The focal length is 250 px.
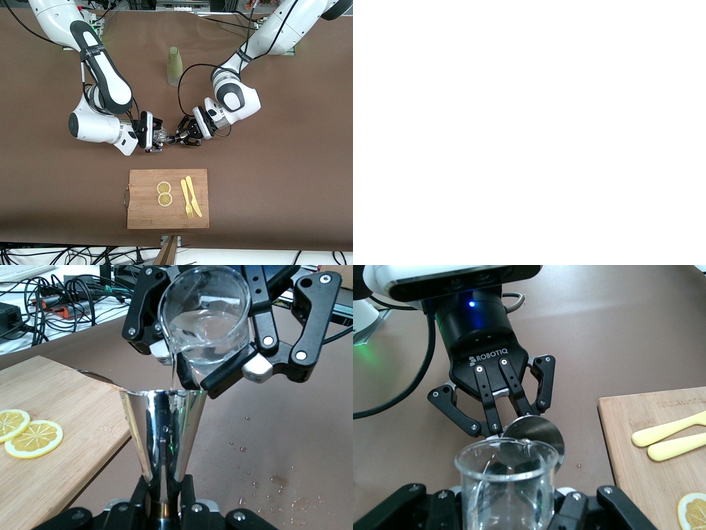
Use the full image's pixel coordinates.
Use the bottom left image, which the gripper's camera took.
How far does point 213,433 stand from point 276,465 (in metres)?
0.099

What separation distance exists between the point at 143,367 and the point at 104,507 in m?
0.305

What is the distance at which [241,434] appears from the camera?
15.37 inches

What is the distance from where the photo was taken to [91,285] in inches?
31.87

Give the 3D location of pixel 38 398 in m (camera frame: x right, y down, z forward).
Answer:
(-0.195, 0.002, 0.356)

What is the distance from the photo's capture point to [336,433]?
42.8cm

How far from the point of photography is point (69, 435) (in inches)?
12.19

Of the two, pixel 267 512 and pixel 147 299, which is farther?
pixel 267 512

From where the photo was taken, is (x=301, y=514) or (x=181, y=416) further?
(x=301, y=514)

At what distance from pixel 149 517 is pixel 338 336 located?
29.2 cm

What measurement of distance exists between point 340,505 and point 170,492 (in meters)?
0.288

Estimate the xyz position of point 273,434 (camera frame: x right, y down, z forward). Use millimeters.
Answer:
(158, 60, 402)

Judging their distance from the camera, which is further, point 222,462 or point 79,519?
point 222,462

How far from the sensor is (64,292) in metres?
0.738

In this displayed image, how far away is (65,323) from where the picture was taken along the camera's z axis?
64.3 cm

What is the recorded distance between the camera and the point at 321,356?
2.410 ft

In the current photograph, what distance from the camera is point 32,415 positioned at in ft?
1.073
